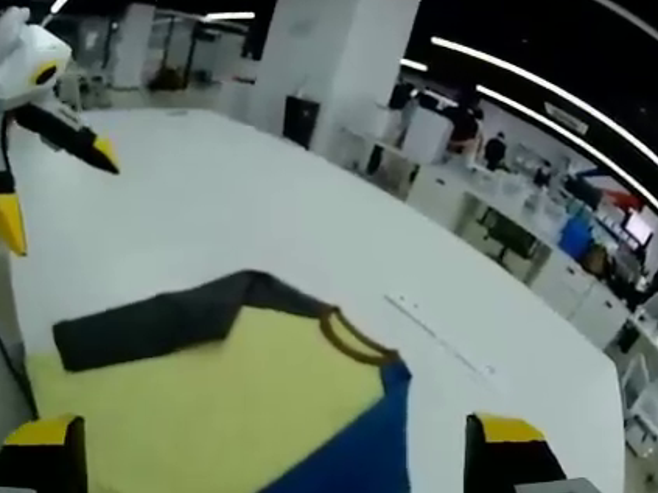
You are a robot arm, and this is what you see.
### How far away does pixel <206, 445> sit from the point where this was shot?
26.3 centimetres

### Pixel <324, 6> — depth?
249.7 centimetres

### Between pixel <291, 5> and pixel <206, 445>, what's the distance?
360.1 centimetres

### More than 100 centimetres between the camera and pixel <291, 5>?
yep

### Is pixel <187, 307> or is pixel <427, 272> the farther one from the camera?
pixel <427, 272>

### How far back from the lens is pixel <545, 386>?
53.5 centimetres

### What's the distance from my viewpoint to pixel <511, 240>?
288.7 centimetres

